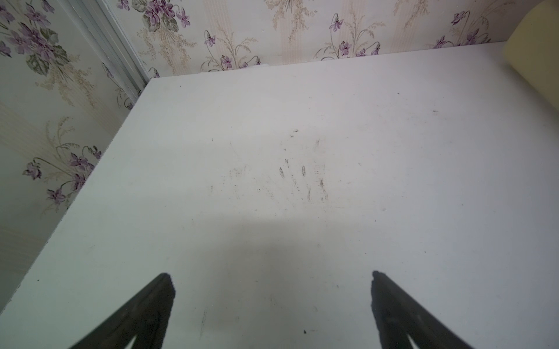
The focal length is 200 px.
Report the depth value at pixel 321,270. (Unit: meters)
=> Estimated at 0.164m.
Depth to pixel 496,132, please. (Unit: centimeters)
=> It's about 22.7cm away.
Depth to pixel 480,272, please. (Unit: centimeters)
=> It's about 15.2cm away.
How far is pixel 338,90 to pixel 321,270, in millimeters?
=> 250mm
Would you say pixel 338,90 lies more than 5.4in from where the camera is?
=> Yes.
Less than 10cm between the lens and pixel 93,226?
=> No.
